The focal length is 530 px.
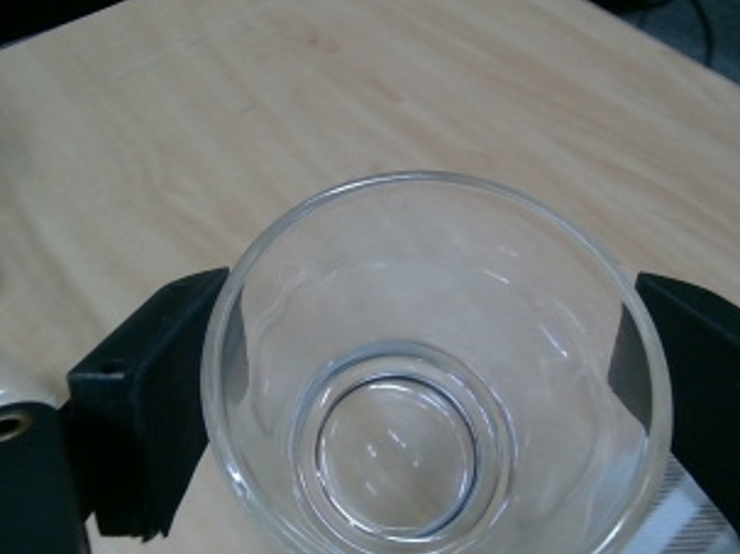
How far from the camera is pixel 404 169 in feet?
1.091

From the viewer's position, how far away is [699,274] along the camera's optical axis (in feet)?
0.951

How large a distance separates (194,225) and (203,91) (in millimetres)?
119

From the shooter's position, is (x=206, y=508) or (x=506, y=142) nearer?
(x=206, y=508)

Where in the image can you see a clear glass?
[433,377]

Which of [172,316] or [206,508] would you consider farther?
[206,508]

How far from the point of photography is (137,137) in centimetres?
34.8

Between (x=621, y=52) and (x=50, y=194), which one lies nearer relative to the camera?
(x=50, y=194)

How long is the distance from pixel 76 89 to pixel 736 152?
0.448 metres

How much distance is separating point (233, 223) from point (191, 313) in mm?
238

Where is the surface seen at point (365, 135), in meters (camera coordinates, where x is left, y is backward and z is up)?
(0.003, -0.348, 0.093)

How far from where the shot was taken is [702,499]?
8.98 inches

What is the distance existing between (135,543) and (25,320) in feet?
0.435

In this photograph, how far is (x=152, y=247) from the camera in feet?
0.990

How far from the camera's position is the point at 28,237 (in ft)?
1.002

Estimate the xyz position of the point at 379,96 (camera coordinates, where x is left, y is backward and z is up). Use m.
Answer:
(-0.007, -0.368, 0.125)

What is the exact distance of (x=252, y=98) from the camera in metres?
0.368

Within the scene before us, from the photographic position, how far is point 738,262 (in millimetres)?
294
